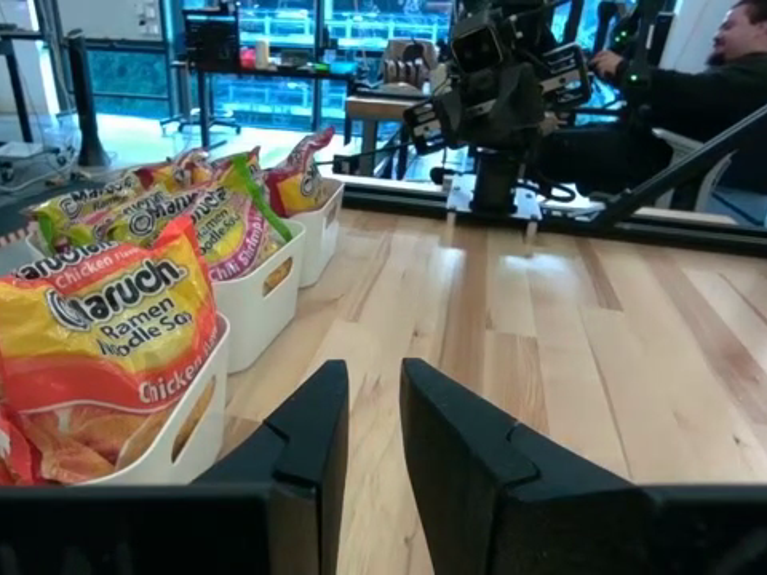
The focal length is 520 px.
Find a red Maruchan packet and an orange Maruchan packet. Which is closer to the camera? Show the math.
Red Maruchan packet: pixel (293, 181), depth ≈ 47.1 cm
Orange Maruchan packet: pixel (104, 328), depth ≈ 23.1 cm
Depths: 23.1 < 47.1
Answer: orange Maruchan packet
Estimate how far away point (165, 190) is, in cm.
45.8
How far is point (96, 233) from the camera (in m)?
0.383
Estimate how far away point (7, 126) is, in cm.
377.5
